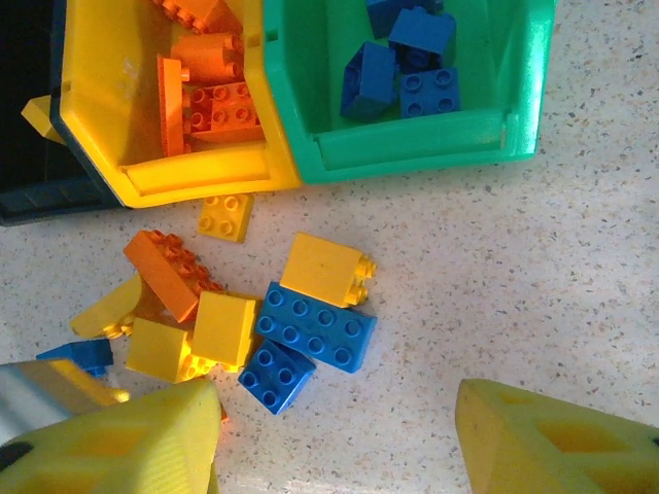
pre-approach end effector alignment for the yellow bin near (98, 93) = left 14 cm, then up 5 cm
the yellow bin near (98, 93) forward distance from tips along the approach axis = 18 cm
